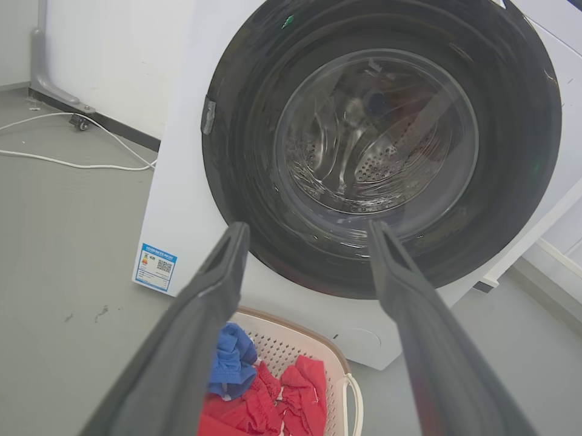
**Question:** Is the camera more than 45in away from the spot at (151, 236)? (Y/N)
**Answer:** N

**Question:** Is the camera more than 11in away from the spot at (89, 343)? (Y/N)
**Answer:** Y

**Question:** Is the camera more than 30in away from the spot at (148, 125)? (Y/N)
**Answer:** Y

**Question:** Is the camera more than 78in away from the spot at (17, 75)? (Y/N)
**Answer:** N

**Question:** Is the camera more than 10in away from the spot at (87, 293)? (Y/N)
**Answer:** Y

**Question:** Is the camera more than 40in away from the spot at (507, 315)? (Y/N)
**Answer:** Y

